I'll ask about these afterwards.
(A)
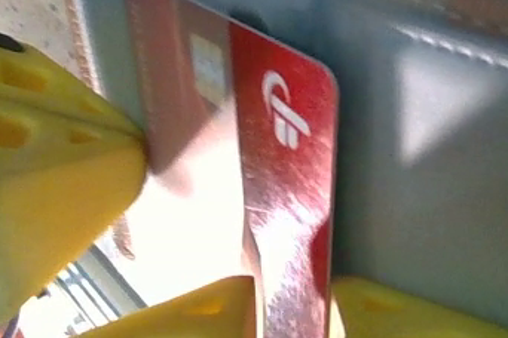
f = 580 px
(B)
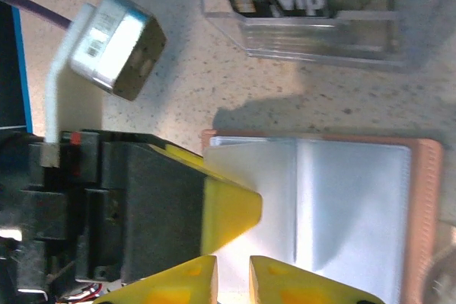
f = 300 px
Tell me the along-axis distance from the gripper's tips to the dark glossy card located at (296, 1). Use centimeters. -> 9.4 cm
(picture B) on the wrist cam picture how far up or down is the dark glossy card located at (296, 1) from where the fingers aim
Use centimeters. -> 7.8 cm up
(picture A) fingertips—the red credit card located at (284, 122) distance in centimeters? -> 3.2 cm
